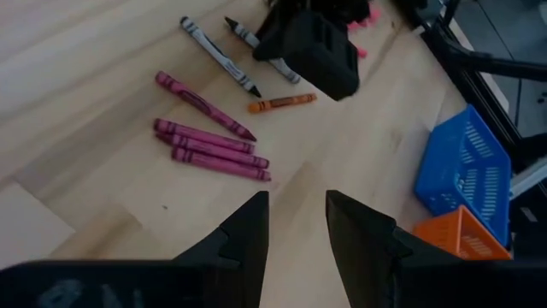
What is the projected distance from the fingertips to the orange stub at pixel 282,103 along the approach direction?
6.7 in.
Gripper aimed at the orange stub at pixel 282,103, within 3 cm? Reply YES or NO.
YES.
